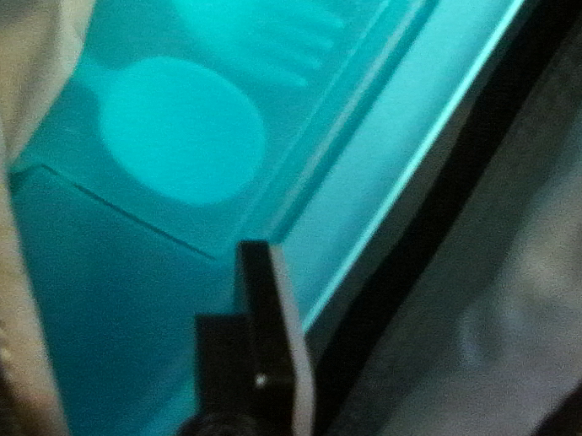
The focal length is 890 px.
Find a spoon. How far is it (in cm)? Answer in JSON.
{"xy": [182, 133], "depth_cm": 23.1}
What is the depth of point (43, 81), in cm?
23.0
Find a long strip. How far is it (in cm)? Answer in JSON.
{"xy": [432, 114], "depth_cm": 20.8}
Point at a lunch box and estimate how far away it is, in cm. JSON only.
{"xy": [100, 282], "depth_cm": 23.0}
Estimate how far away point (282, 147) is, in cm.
22.1
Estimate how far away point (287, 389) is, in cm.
11.0
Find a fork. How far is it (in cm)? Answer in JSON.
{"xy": [245, 30], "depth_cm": 23.1}
